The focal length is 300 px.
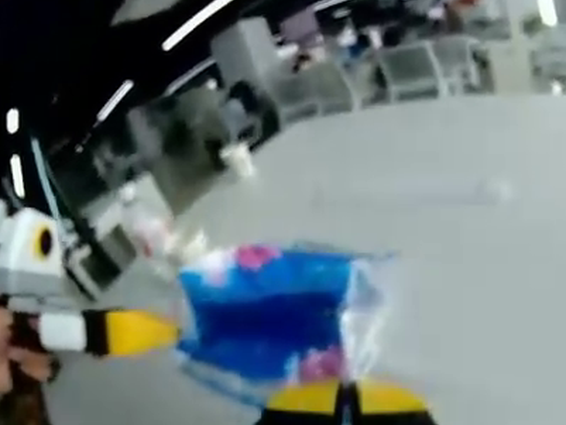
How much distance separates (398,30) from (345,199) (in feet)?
9.78

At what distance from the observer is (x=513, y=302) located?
19.1cm

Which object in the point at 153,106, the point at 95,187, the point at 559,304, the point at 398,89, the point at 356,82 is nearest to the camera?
the point at 559,304

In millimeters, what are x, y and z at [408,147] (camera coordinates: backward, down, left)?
(-539, -132, -238)

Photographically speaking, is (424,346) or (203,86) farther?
(203,86)

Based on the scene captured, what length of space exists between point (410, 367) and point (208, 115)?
5.25 m

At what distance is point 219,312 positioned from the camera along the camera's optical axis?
0.18 metres

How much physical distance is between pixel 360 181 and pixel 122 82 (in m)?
5.62

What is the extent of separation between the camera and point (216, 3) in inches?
145.29

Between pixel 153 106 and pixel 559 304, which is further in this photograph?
pixel 153 106

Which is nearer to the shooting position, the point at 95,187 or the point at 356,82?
the point at 356,82

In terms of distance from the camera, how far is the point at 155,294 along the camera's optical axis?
18.77 inches

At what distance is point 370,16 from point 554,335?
3.39 metres

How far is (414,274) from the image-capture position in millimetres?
274

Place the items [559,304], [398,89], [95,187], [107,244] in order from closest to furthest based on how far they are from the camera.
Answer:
[559,304] < [107,244] < [398,89] < [95,187]

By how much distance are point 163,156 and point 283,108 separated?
3.13 meters

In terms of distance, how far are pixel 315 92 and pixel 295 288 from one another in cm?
256.4

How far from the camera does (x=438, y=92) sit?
181.9cm

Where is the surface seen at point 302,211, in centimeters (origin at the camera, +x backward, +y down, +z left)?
(-48.8, -0.2, -3.2)

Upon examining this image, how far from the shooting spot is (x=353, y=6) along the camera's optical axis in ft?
8.76

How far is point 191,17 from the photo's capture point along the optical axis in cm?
387.1

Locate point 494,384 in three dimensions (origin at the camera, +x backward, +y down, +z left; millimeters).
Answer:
(-146, 120, -145)

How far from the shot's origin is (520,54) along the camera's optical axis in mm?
1805
